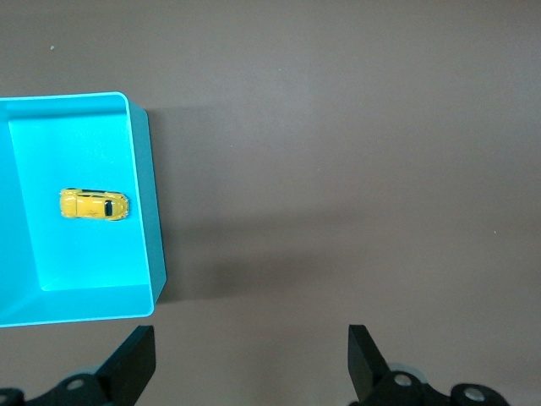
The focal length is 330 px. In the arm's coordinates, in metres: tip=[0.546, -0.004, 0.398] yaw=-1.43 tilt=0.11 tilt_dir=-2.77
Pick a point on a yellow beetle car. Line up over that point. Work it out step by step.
Yellow beetle car: at (85, 203)
Going straight down, the gripper lands at: (260, 197)
Gap right in the picture ≈ -0.270 m
Gap up in the picture ≈ 0.004 m
Picture right, in the arm's axes = (cos(yaw), sin(yaw)) = (cos(-1.43), sin(-1.43)) = (0.140, -0.990)
Picture up, in the arm's axes = (-sin(yaw), cos(yaw)) = (0.990, 0.140)
Move = gap right × picture right + gap up × picture up = -0.270 × (0.140, -0.990) + 0.004 × (0.990, 0.140) = (-0.034, 0.268) m
New position = tip + move = (0.546, -0.004) + (-0.034, 0.268) = (0.512, 0.264) m
Length of the move = √((-0.034)² + 0.268²) = 0.270 m
Lined up to begin with (within 0.02 m)? 0.270 ≥ 0.02, so no
